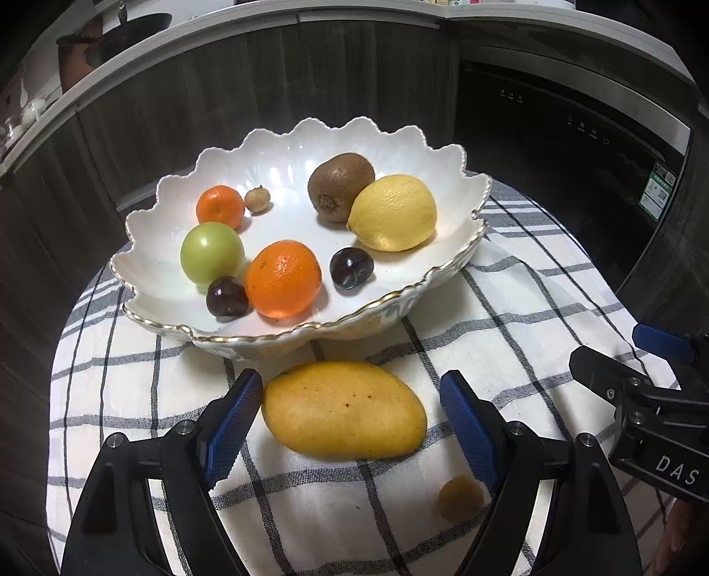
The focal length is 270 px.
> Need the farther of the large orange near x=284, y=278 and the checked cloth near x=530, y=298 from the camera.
the checked cloth
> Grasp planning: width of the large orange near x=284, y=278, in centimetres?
4.4 cm
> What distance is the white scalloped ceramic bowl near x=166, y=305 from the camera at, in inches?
5.6 in
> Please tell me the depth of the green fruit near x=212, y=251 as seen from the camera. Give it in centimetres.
15.7 cm
